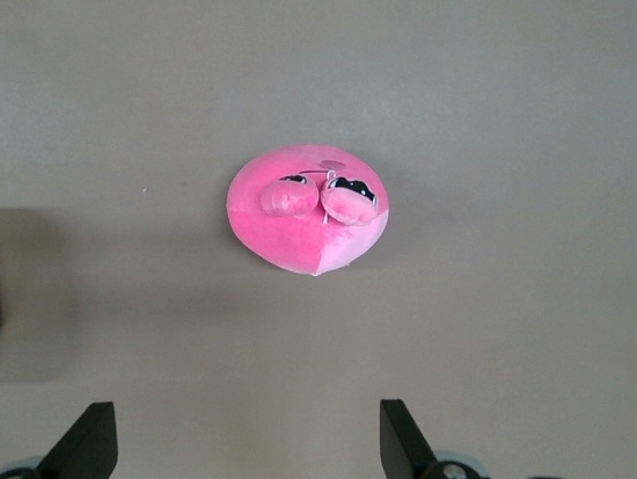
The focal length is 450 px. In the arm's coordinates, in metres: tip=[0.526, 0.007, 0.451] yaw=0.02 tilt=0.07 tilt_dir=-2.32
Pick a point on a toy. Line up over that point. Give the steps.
Toy: at (307, 207)
Going straight down, the gripper lands at: (279, 248)
Gap right in the image ≈ 0.029 m
Gap up in the image ≈ 0.051 m
Image right, in the arm's axes = (cos(yaw), sin(yaw)) = (cos(0.02), sin(0.02)) = (1.000, 0.020)
Image up, in the arm's axes = (-sin(yaw), cos(yaw)) = (-0.020, 1.000)
Move = gap right × image right + gap up × image up = 0.029 × (1.000, 0.020) + 0.051 × (-0.020, 1.000) = (0.028, 0.052) m
Goal = tip + move = (0.526, 0.007) + (0.028, 0.052) = (0.554, 0.059) m
Distance to move = √(0.028² + 0.052²) = 0.059 m
Lined up to begin with (within 0.02 m)? 0.059 ≥ 0.02, so no
